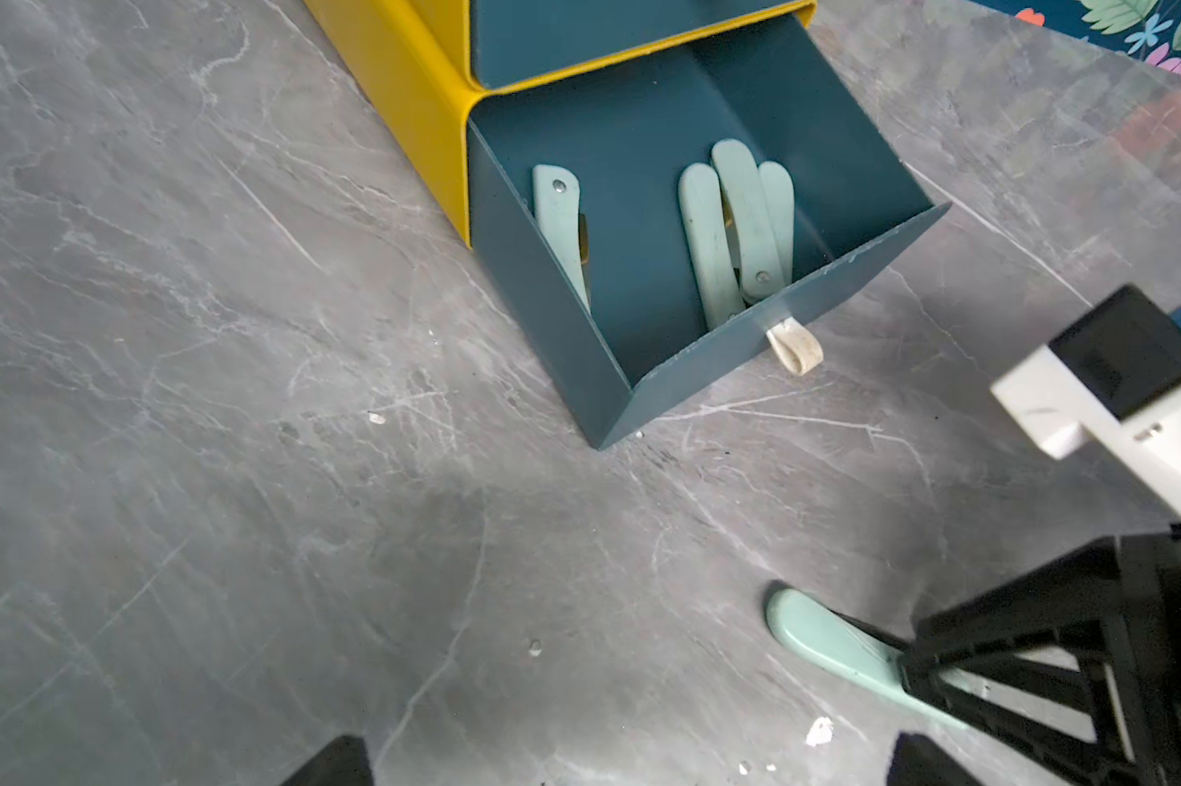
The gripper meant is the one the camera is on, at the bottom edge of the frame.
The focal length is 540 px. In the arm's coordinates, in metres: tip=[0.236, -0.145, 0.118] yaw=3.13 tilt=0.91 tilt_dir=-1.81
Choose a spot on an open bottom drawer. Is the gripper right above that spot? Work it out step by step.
Open bottom drawer: pixel (640, 163)
Spot straight below the gripper: (555, 734)
Offset right in the picture ≈ 0.028 m
Offset up in the picture ≈ 0.257 m
Picture right, in the arm's axes = (cos(yaw), sin(yaw)) = (cos(3.13), sin(3.13)) = (-1.000, 0.012)
Picture up, in the arm's axes = (-sin(yaw), cos(yaw)) = (-0.012, -1.000)
Move = offset right · picture right + offset up · picture up = 0.028 · (-1.000, 0.012) + 0.257 · (-0.012, -1.000) = (-0.031, -0.257) m
New position = tip + move = (0.236, -0.145) + (-0.031, -0.257) = (0.205, -0.402) m
Length of the move = √((-0.031)² + (-0.257)²) = 0.259 m
Lined up (within 0.02 m)? 0.259 ≥ 0.02, so no
